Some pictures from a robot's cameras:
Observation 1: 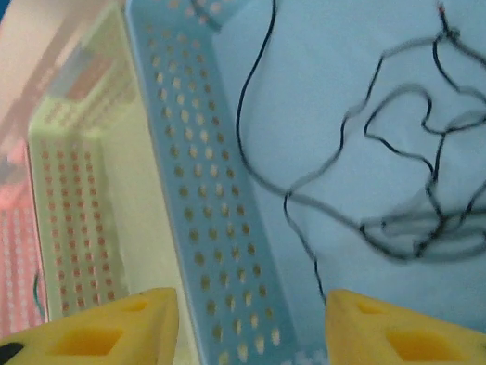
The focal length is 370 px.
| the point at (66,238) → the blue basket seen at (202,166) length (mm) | 210 |
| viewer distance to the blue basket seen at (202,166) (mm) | 260 |
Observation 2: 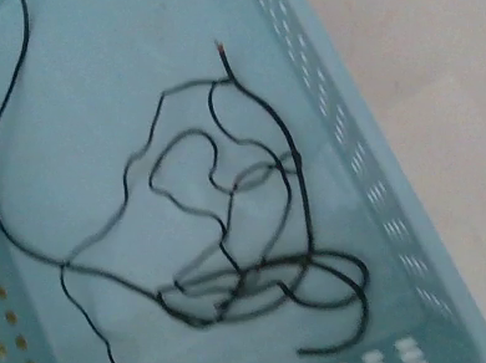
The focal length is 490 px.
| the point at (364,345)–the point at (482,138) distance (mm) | 108 |
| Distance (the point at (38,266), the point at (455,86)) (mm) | 237 |
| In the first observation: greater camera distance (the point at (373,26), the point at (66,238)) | point at (66,238) |
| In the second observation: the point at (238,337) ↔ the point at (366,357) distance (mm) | 63 |
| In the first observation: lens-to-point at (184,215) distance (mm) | 233 |
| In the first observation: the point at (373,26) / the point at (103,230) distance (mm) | 339 |
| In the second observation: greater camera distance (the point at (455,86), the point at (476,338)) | point at (455,86) |
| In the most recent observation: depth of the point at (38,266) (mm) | 271 |
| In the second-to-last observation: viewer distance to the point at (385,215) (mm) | 219 |
